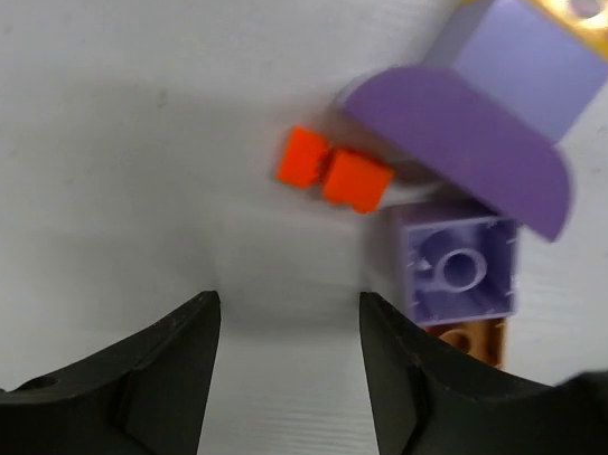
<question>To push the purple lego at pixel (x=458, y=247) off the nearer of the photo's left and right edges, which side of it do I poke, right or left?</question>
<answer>left</answer>
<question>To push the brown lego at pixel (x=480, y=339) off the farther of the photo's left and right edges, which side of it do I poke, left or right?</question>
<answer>right</answer>
